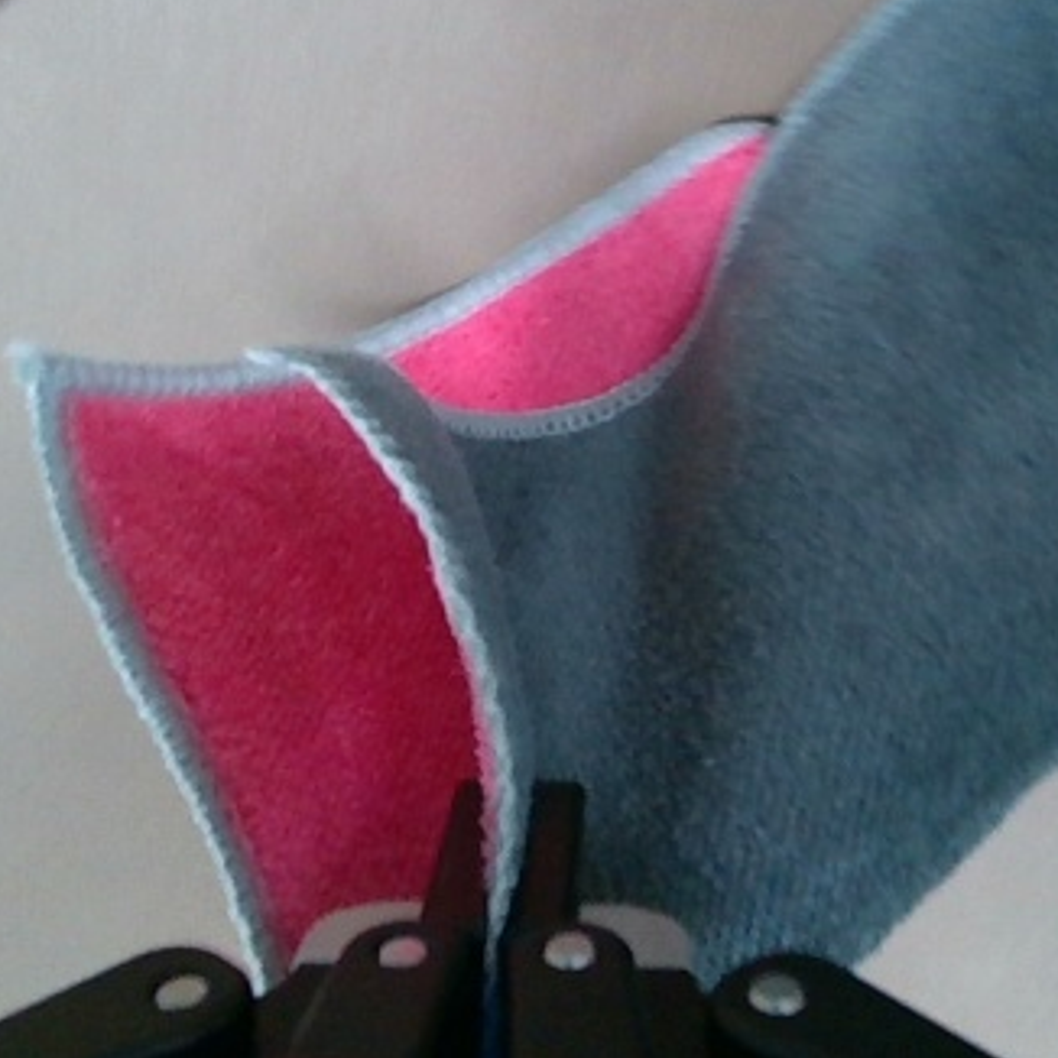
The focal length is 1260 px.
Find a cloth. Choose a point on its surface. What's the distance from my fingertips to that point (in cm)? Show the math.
Where the fingertips would meet: pixel (526, 858), depth ≈ 16.4 cm
Cloth: pixel (864, 452), depth ≈ 20.6 cm
Ahead = object depth - fingertip depth = 20.6 - 16.4 = 4.2 cm
Right of the fingertips ≈ 5.3 cm
Down from the fingertips ≈ -5.1 cm
Straight-line distance = sqrt(ahead^2 + right^2 + down^2) = sqrt(4.2^2 + 5.3^2 + (-5.1)^2) = 8.5 cm
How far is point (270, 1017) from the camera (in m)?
0.112
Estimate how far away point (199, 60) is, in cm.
21.3
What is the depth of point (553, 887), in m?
0.132
